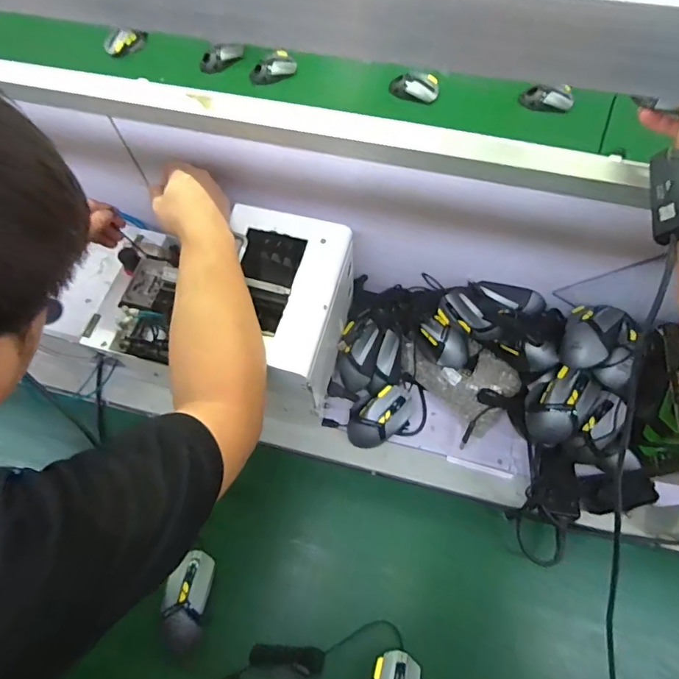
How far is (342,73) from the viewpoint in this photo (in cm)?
114.3

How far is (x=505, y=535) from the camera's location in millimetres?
788

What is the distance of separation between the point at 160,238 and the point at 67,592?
0.613m

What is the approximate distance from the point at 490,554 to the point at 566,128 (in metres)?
0.958

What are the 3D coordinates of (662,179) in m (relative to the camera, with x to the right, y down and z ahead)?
(0.253, -0.125, 0.352)

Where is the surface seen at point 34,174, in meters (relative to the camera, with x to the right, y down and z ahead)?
(-0.173, -0.094, 0.257)

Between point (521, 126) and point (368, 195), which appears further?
point (521, 126)

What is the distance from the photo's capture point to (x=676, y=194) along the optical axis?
0.343 meters

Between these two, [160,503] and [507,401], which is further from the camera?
[507,401]

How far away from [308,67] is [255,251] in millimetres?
753

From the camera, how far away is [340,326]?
76.6 centimetres

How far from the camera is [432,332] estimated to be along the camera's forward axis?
2.415ft

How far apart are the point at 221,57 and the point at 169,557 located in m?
1.235

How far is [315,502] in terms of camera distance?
3.299 ft

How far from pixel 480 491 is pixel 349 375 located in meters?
0.283

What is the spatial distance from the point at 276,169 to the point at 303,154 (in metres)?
0.048

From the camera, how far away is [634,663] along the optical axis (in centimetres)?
59.7

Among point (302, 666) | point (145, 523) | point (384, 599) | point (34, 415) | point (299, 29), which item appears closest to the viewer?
point (299, 29)

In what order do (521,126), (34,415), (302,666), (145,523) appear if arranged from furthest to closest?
(521,126) → (34,415) → (302,666) → (145,523)

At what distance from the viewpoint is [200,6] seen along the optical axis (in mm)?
114

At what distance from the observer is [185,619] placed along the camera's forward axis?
2.264 ft

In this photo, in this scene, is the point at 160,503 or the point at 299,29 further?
the point at 160,503

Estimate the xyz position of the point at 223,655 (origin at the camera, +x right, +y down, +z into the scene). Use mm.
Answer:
(-229, 621, 948)
